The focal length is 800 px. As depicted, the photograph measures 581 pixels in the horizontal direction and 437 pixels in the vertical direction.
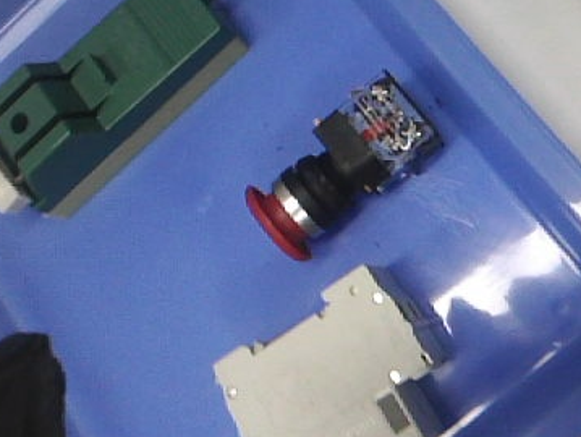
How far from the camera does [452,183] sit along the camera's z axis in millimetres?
305

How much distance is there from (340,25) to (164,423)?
0.181 m

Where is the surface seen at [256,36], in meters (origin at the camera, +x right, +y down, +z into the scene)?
(-0.014, -0.077, 0.339)

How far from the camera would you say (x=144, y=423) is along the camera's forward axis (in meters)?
0.342

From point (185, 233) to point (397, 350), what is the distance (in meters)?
0.114

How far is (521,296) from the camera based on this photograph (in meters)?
0.292

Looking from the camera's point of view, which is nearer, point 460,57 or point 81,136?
point 460,57

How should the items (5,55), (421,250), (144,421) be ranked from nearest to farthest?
(421,250)
(144,421)
(5,55)

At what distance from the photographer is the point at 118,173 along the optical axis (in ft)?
1.167

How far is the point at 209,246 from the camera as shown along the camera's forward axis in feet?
1.111

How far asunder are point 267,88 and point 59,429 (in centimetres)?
23.9

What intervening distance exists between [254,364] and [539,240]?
0.114 metres

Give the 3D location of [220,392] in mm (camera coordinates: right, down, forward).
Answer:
(-28, 71, 331)

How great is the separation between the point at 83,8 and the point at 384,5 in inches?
5.74

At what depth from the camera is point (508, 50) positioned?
303 mm

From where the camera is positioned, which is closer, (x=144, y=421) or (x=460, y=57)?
(x=460, y=57)

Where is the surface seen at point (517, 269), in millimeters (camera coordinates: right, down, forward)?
(84, 19, 294)

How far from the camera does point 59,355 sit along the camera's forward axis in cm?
36.0

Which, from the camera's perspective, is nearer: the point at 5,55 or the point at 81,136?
the point at 81,136

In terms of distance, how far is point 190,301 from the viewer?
339 mm

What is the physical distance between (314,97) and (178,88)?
56 millimetres

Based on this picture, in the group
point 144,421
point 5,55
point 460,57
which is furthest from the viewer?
point 5,55

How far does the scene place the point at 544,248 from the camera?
0.954 feet
